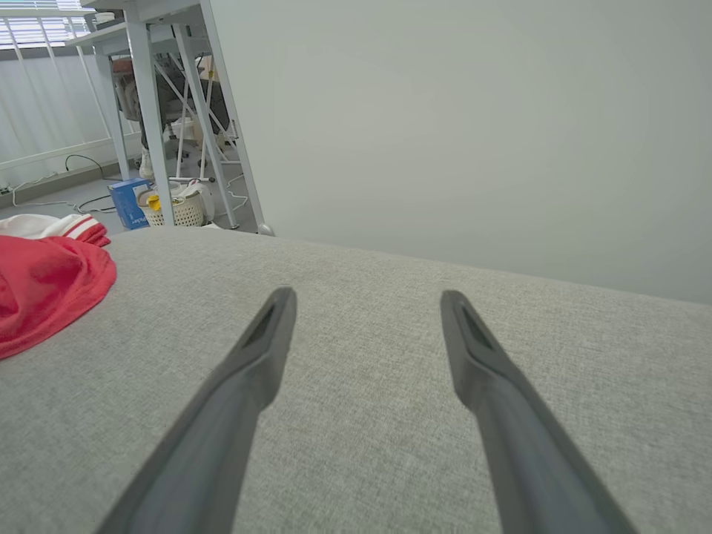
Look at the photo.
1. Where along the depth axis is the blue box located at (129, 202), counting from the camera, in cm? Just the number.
141.9
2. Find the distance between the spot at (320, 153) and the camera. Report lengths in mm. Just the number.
566
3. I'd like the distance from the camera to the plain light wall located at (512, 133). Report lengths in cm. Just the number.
40.1
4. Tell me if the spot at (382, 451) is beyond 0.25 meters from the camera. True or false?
False.
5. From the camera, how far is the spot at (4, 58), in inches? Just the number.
76.0
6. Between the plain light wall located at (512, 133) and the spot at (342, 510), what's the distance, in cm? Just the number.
40.0
